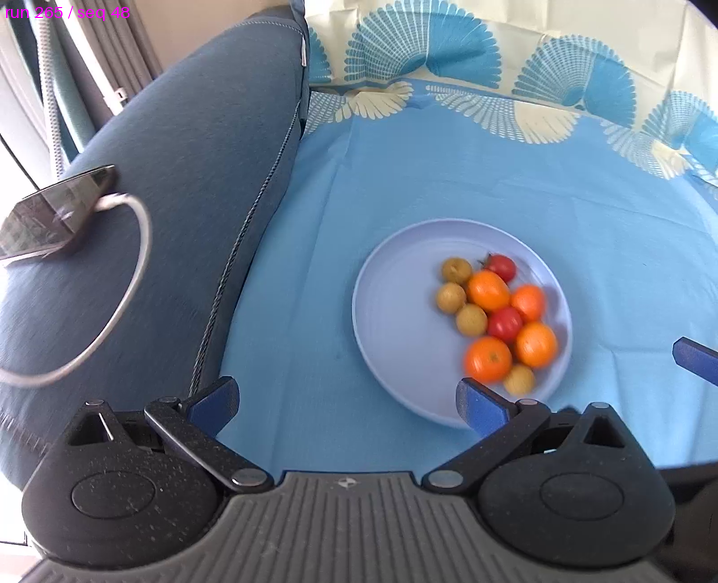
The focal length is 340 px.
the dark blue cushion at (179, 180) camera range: 23.3 cm
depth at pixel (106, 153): 21.2 cm
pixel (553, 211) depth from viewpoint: 34.6 cm
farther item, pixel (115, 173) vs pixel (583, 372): pixel (583, 372)
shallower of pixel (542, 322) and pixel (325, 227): pixel (542, 322)
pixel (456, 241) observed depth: 31.6 cm
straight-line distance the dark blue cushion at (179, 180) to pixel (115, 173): 6.0 cm
